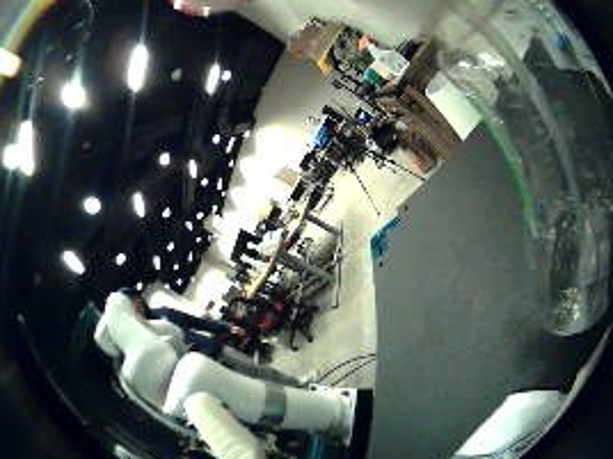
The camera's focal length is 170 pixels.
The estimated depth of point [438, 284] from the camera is 191 mm.
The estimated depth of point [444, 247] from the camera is 206 mm.
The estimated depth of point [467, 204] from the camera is 190 mm.
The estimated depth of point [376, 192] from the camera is 2160 mm.
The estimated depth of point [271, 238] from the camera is 1942 mm.
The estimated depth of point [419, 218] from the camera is 283 mm.
